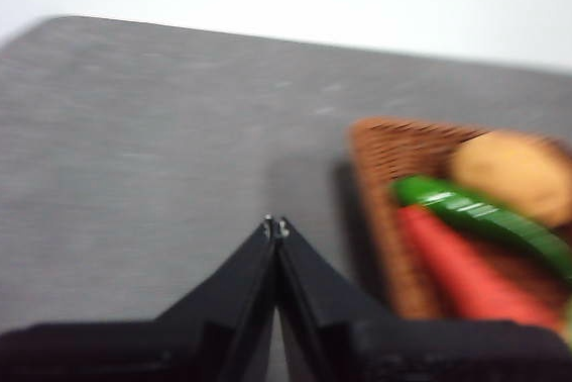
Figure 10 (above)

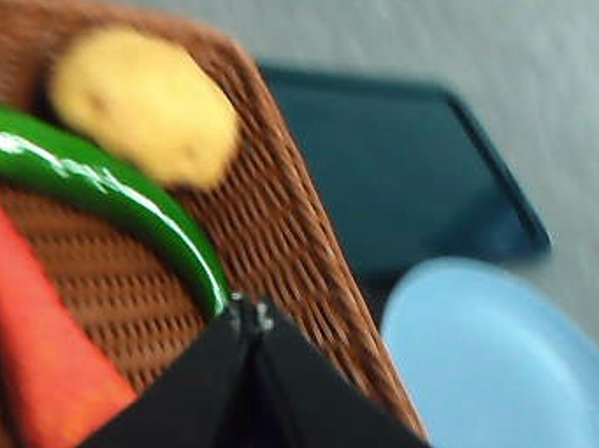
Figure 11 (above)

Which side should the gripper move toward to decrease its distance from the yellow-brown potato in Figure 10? right
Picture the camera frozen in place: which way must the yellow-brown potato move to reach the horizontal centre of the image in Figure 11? right
